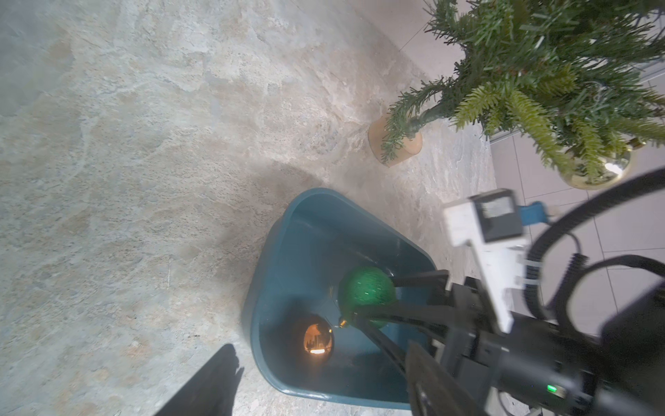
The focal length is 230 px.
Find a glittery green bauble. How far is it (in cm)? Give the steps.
Location: (365, 286)
Opposite edges: (338, 303), (389, 277)
Apparent span = √((389 - 338)² + (303 - 277)²) = 57 px
Physical span ≈ 5.7 cm
Distance = focal length · physical span / apparent span = 230 · 5.7 / 57 = 23.0 cm
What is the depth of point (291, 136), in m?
0.29
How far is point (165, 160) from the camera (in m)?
0.20
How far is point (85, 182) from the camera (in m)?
0.17
